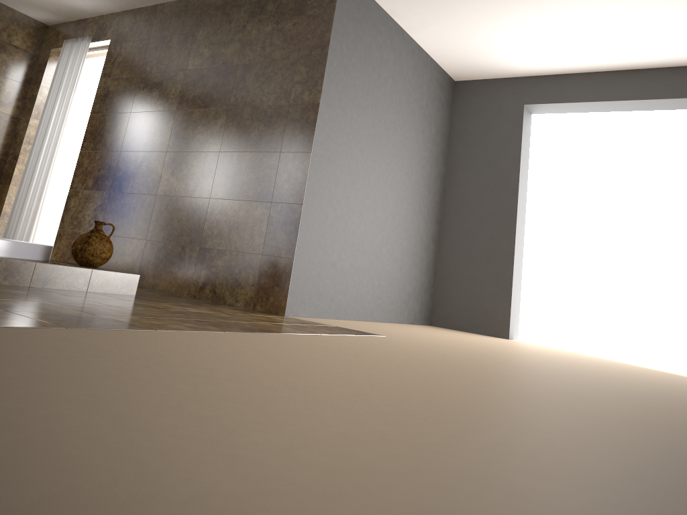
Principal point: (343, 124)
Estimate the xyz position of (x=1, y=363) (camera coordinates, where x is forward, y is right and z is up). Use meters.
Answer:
(1.08, -0.64, -0.45)

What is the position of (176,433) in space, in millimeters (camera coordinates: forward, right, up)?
(809, -233, -432)

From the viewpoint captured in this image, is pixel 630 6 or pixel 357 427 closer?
pixel 357 427

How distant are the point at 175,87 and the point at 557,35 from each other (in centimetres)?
325

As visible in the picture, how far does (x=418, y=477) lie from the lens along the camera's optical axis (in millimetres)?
779

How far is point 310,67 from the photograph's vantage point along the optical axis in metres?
4.18

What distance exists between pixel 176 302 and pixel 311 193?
1098 millimetres

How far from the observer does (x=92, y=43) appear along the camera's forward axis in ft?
19.1

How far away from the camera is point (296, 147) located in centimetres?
403

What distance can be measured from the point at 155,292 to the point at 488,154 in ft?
11.0

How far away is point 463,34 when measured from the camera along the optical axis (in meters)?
5.10

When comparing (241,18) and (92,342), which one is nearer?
(92,342)

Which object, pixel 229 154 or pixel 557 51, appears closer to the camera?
pixel 229 154

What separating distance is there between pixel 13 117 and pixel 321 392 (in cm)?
587

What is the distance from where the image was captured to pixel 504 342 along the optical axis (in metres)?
4.57

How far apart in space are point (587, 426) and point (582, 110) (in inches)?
185

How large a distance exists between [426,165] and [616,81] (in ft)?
6.23

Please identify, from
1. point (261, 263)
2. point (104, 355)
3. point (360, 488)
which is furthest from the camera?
point (261, 263)

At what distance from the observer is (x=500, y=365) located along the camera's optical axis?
2.57 m

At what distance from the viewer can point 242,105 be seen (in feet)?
14.5

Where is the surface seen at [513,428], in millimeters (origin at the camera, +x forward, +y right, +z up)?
(1208, 354, -633)

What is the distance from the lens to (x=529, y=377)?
2233 millimetres

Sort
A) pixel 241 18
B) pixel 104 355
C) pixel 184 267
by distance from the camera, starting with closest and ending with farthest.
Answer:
1. pixel 104 355
2. pixel 184 267
3. pixel 241 18
